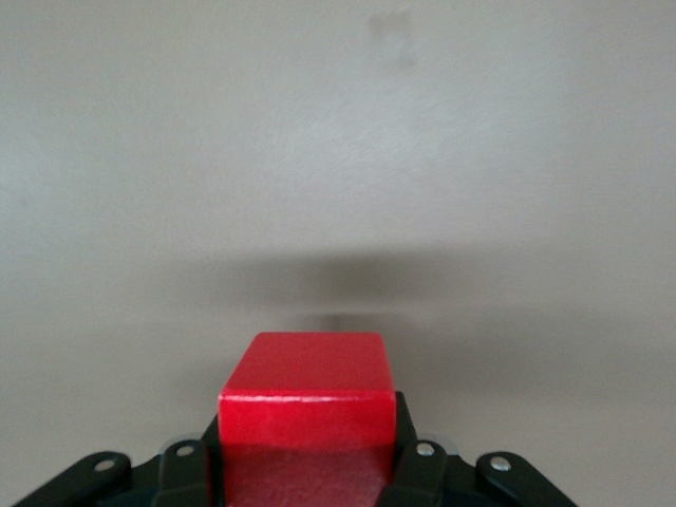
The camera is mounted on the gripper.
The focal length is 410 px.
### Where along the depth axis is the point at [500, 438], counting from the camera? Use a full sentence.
The camera sees the point at [500, 438] at a depth of 0.244 m.

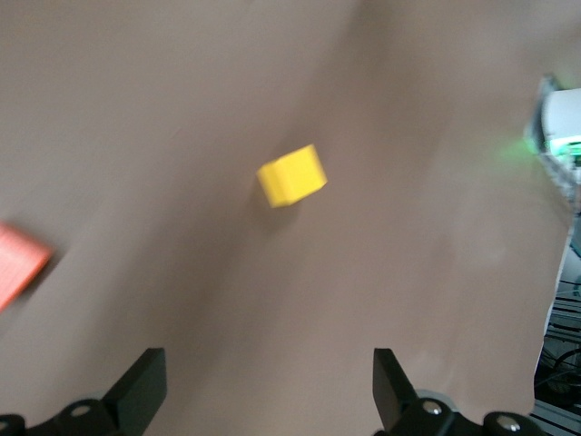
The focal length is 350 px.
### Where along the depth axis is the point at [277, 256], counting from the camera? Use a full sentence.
The camera sees the point at [277, 256] at a depth of 0.431 m.

